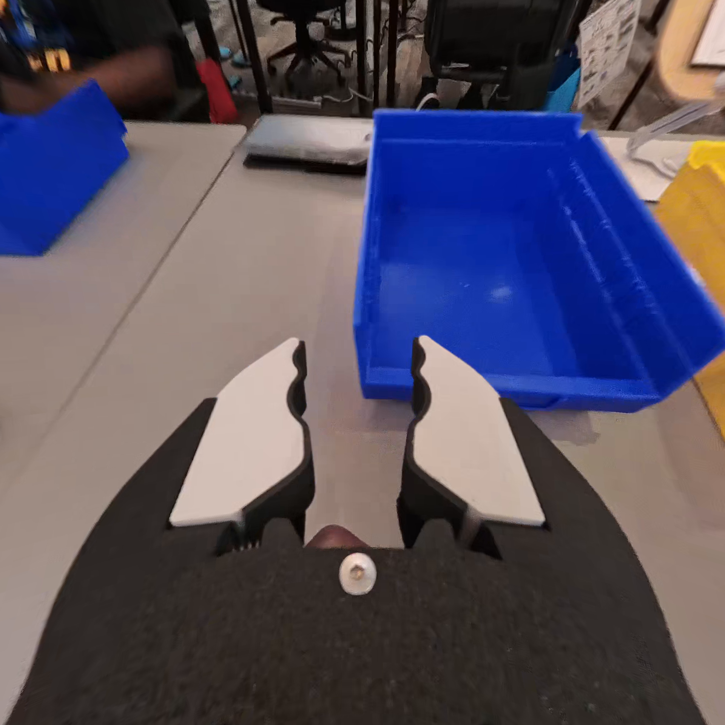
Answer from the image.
Ranking the closed laptop @ (306, 145) and the counter @ (235, 274) by distance from the camera, which comes out farther?
the closed laptop
Who is nearer to the camera, the empty blue bin @ (510, 255) or the point at (602, 337)?
the point at (602, 337)
Tell me the distance from the camera to the point at (191, 32).
about 2805 mm
Estimate how far from the lens the point at (508, 420) is.
about 84 mm
distance the point at (602, 337) and the closed laptop @ (306, 145)
about 435 mm
Would you say the point at (55, 22) or the point at (36, 683) is farther from the camera?
the point at (55, 22)
How far back is the point at (161, 68) relative to the point at (175, 515), as seen by the camera?
about 633 mm
how far is the empty blue bin @ (510, 255) from the point at (191, 32) in real life
about 4197 mm
